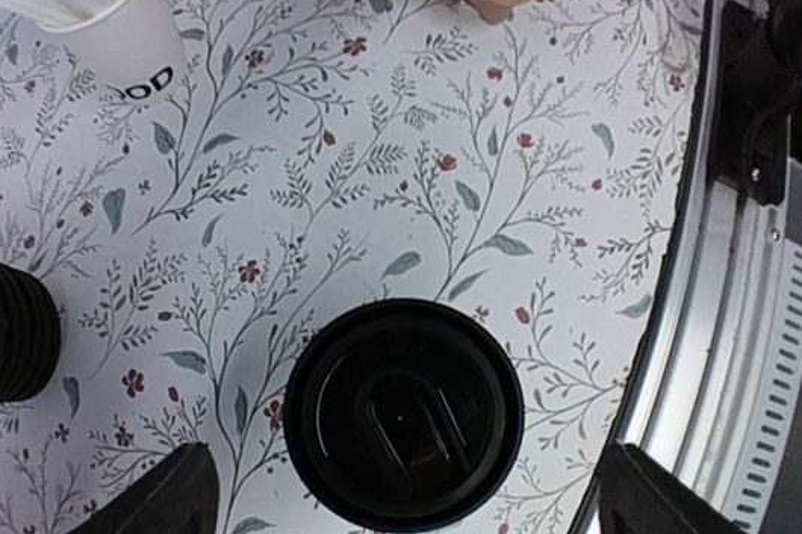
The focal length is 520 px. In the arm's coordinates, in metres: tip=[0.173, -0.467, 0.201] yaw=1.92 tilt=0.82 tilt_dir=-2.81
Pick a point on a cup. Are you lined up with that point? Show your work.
Cup: at (404, 407)
Going straight down, the gripper lands at: (403, 448)
Offset right in the picture ~ 0.000 m
Offset up in the picture ~ 0.015 m
Picture right, in the arm's axes = (cos(yaw), sin(yaw)) = (cos(1.92), sin(1.92)) = (-0.342, 0.940)
Picture up, in the arm's axes = (-sin(yaw), cos(yaw)) = (-0.940, -0.342)
Move = offset right * picture right + offset up * picture up = 0.000 * (-0.342, 0.940) + 0.015 * (-0.940, -0.342) = (-0.014, -0.005) m
New position = tip + move = (0.173, -0.467) + (-0.014, -0.005) = (0.159, -0.472) m
Length of the move = sqrt((-0.014)**2 + (-0.005)**2) = 0.015 m
Lined up (within 0.02 m)? 0.015 < 0.02, so yes
